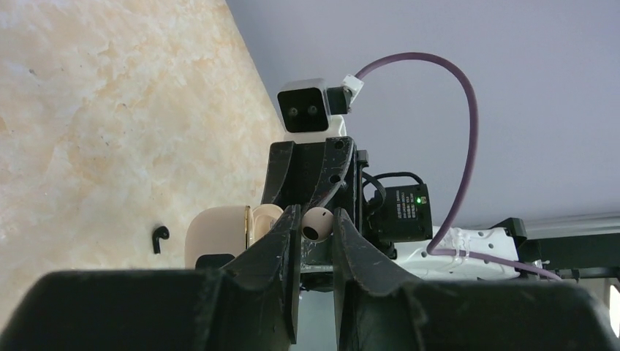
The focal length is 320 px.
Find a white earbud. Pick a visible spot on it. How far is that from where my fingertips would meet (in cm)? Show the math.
Where the fingertips would meet: pixel (315, 216), depth ≈ 14.9 cm
White earbud: pixel (317, 219), depth ≈ 14.4 cm
Ahead = object depth - fingertip depth = 14.4 - 14.9 = -0.5 cm
Right of the fingertips ≈ 0.1 cm
Down from the fingertips ≈ 0.1 cm
Straight-line distance = sqrt(ahead^2 + right^2 + down^2) = sqrt((-0.5)^2 + 0.1^2 + 0.1^2) = 0.5 cm
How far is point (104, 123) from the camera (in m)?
0.328
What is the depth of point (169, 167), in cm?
39.4
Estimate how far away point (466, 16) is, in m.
0.540
